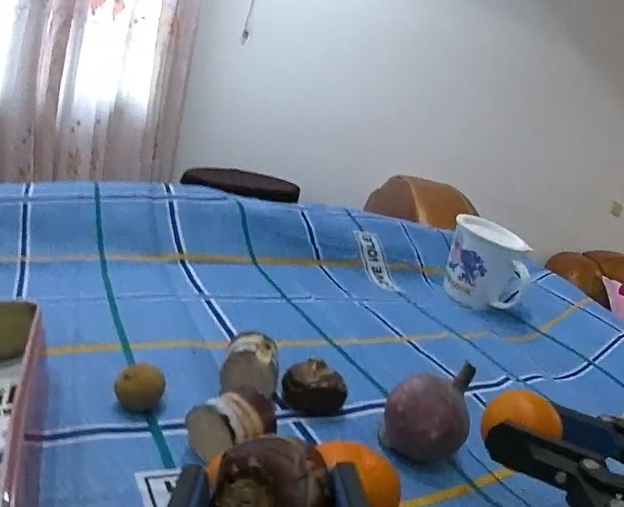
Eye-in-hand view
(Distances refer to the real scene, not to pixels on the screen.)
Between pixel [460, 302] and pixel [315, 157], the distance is 218.5 centimeters.
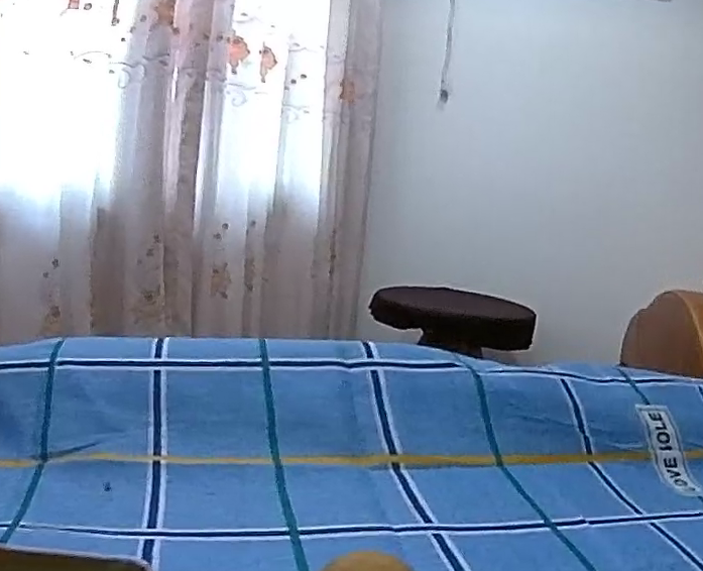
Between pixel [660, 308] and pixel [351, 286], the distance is 128.9 centimeters.
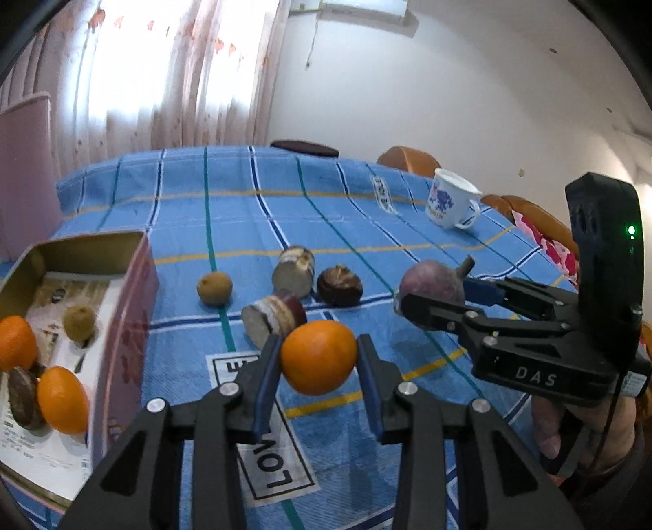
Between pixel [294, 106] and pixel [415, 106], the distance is 120.2 centimeters.
